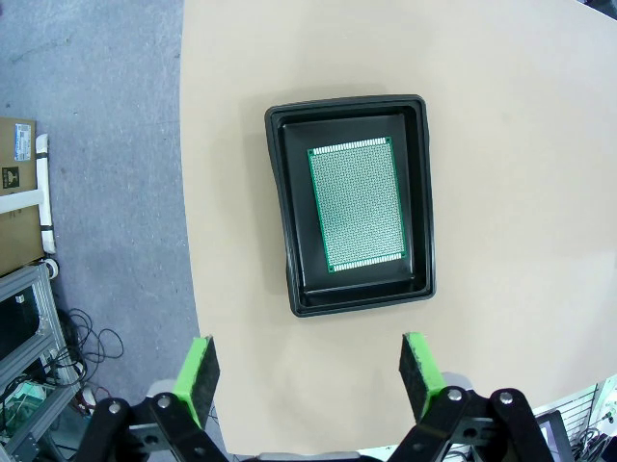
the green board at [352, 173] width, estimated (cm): 7.9
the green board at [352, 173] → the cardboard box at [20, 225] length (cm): 136.7
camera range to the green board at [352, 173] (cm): 31.9
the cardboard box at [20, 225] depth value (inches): 40.4
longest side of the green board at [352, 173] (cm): 11.8
